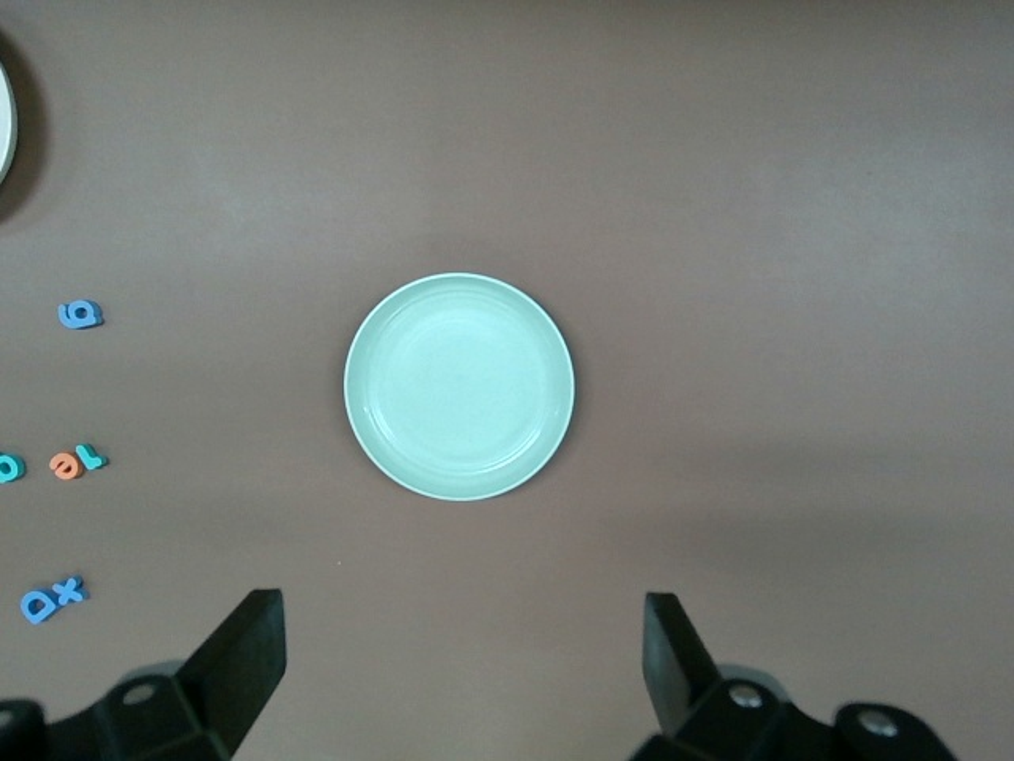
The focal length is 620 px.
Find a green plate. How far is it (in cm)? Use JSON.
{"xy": [460, 371], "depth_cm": 54.4}
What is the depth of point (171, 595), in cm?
58.9
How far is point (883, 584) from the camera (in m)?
0.56
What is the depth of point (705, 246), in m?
0.53
